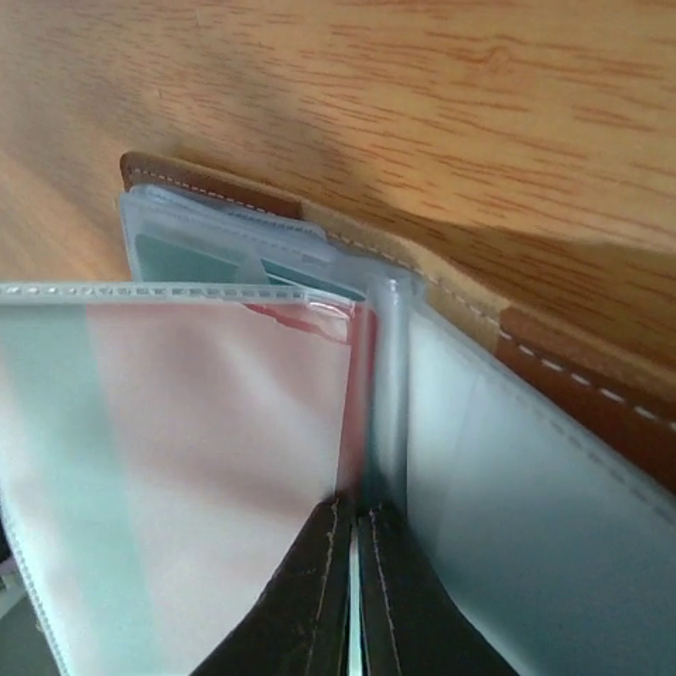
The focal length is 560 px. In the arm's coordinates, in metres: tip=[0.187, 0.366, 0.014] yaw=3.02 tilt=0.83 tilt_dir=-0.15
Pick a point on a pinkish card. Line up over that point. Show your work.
Pinkish card: pixel (230, 465)
Spot straight below the gripper: (355, 530)
Offset right in the image ~ -0.018 m
Offset up in the image ~ 0.009 m
Image right, in the arm's axes = (cos(yaw), sin(yaw)) = (cos(3.02), sin(3.02)) = (-0.993, 0.121)
Image up, in the arm's axes = (-sin(yaw), cos(yaw)) = (-0.121, -0.993)
Move = offset right * image right + offset up * image up = -0.018 * (-0.993, 0.121) + 0.009 * (-0.121, -0.993) = (0.017, -0.011) m
Goal = tip + move = (0.187, 0.366) + (0.017, -0.011) = (0.204, 0.355) m
Distance to move = sqrt(0.017**2 + (-0.011)**2) = 0.02025 m
Lined up already (within 0.02 m)? 0.02025 >= 0.02, so no
